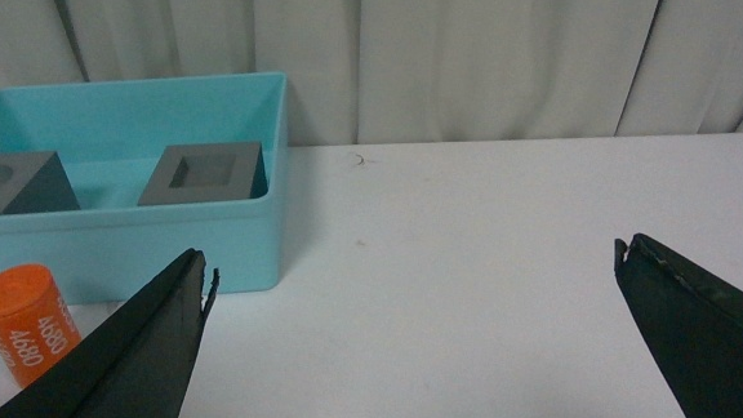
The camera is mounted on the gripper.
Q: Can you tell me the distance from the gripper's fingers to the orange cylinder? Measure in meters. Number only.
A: 0.316
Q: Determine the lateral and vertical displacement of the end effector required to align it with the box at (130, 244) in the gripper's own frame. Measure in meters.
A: left 0.174, down 0.193
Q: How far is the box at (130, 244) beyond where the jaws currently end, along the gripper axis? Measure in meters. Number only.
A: 0.217
